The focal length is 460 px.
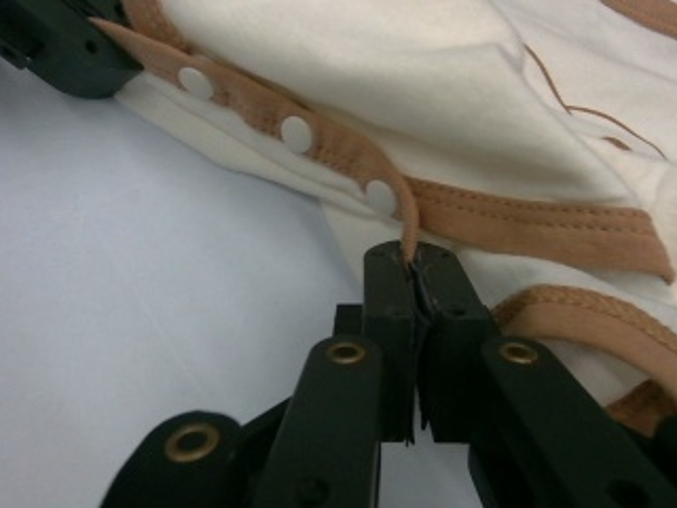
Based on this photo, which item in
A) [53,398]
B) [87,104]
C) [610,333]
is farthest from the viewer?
[87,104]

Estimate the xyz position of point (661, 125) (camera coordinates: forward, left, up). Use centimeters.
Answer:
(15.3, -11.3, 4.5)

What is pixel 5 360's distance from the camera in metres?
0.10

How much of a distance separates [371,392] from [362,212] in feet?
0.16

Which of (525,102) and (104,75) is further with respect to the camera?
(104,75)

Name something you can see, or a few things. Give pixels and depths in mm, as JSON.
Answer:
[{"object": "brown snap strip", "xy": [343, 149], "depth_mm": 90}]

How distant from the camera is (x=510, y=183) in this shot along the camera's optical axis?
84 mm

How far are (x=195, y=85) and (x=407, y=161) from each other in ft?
0.15

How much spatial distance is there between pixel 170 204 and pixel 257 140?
0.04 metres

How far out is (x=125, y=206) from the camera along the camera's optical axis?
119 millimetres

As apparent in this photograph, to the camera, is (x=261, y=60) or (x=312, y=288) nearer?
(x=261, y=60)

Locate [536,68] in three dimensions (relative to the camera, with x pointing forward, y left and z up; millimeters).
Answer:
(156, -69, 65)

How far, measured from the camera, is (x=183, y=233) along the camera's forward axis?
11.8cm

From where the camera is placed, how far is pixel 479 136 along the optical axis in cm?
7.8

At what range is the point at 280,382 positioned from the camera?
106 mm

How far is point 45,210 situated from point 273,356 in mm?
67

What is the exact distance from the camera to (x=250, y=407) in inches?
4.06

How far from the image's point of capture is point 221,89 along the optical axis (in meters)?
0.09
